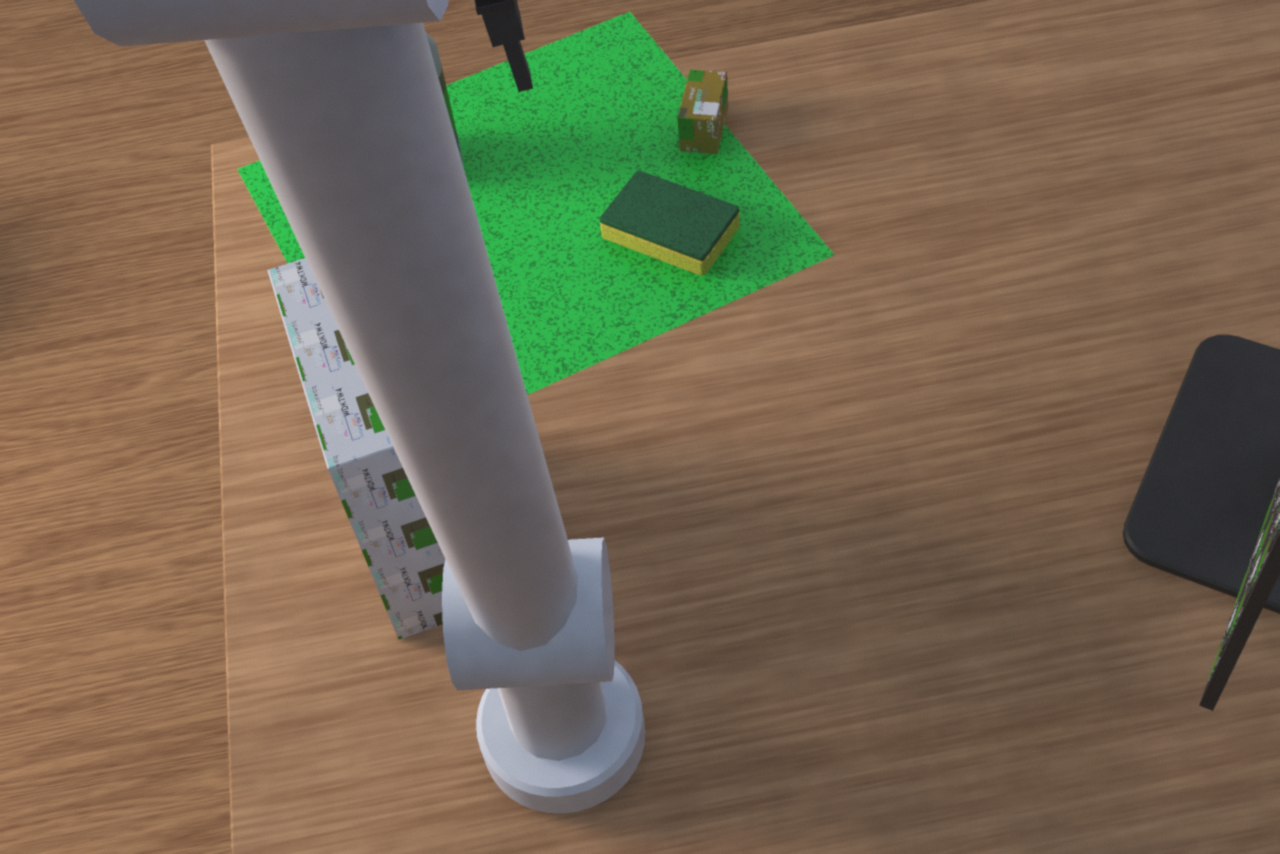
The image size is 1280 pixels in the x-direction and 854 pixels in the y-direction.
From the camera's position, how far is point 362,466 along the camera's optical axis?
940 mm

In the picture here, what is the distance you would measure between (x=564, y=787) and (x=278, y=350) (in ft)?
1.54

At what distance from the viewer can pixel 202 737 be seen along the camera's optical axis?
1.97m

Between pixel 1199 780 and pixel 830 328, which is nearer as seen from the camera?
pixel 1199 780

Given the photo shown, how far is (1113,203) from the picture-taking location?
1293mm

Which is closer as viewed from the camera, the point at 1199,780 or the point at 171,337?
the point at 1199,780

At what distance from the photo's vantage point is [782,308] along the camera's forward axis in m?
1.25

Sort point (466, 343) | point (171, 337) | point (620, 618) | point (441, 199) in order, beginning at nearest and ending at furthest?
1. point (441, 199)
2. point (466, 343)
3. point (620, 618)
4. point (171, 337)

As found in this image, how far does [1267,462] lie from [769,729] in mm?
411

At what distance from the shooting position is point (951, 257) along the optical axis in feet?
4.17

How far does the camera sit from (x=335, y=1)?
1.341 feet

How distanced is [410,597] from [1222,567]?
1.819 ft

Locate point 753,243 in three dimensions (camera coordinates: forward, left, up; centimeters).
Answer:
(129.7, -9.4, 15.2)

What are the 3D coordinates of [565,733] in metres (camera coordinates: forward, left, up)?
(0.972, 0.046, -0.190)

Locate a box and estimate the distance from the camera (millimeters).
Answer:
(703, 111), 1336 millimeters

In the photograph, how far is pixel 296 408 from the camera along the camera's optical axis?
123.0 cm

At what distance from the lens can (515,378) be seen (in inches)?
25.92

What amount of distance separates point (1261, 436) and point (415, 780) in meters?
0.65
